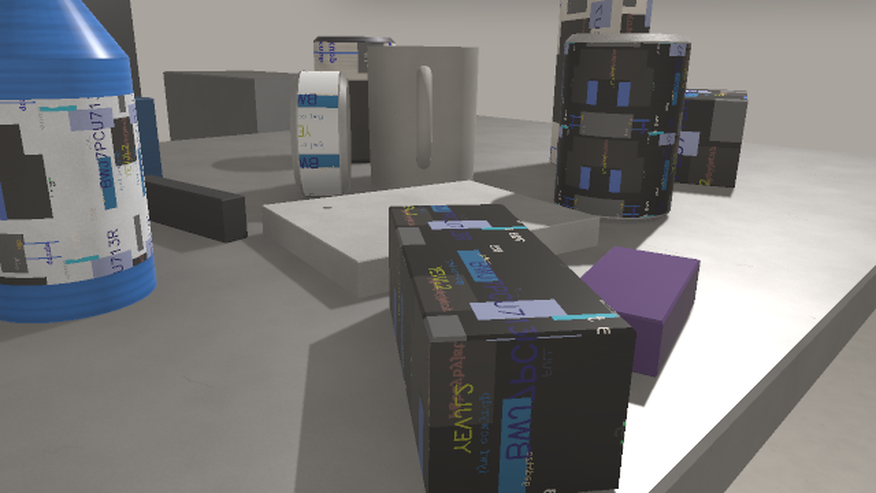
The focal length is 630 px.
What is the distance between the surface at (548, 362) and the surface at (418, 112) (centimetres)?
About 30.2 centimeters.

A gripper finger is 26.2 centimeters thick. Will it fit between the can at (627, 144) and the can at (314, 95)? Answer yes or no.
No.

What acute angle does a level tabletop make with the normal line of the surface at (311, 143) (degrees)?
About 0°.

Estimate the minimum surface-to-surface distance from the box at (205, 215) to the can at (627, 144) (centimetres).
About 19.3 centimeters.

